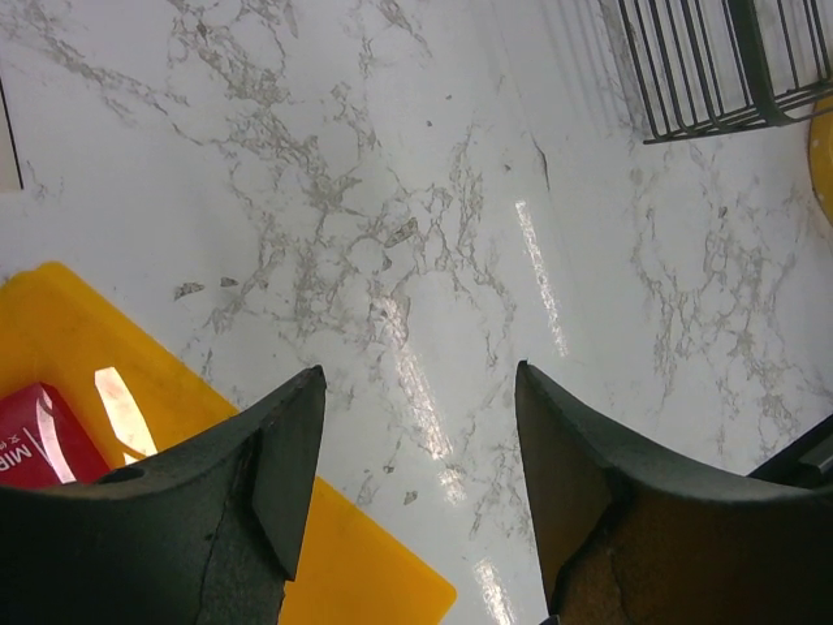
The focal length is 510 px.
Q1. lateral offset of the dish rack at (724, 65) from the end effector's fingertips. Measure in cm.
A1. Right by 24.8cm.

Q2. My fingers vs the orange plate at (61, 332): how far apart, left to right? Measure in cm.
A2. Left by 17.8cm.

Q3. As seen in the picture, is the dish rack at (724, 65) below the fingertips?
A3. No.

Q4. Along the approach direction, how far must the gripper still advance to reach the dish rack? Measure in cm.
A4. 33.8cm.

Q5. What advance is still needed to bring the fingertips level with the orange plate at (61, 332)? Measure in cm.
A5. 7.3cm.

